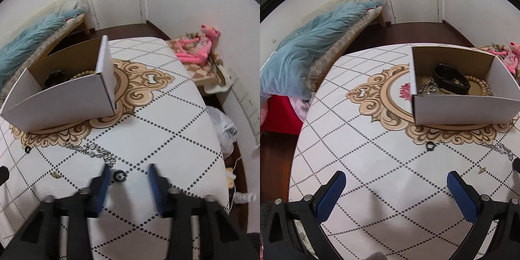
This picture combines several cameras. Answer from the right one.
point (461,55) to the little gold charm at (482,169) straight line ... 19.8 cm
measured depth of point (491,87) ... 17.9 cm
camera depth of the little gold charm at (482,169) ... 13.3 cm
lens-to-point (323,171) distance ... 18.2 cm
